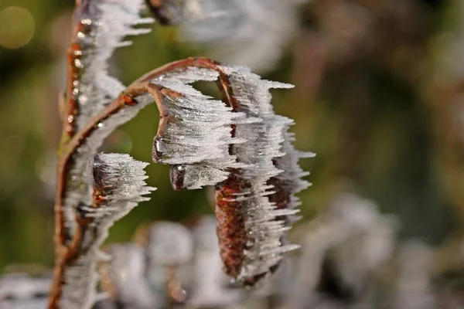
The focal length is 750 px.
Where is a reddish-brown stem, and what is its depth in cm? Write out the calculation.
Pixel: (79, 139)
Opposite edges: (49, 306), (190, 58)
Size in the image = √((190 - 49)² + (306 - 58)²) = 285 px
True size ≈ 6.0 cm
Depth = focal length · true size / size in the image = 750 · 6.0 / 285 = 15.8 cm
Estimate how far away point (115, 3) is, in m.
0.158
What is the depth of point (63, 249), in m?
0.166
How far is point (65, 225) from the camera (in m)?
0.165
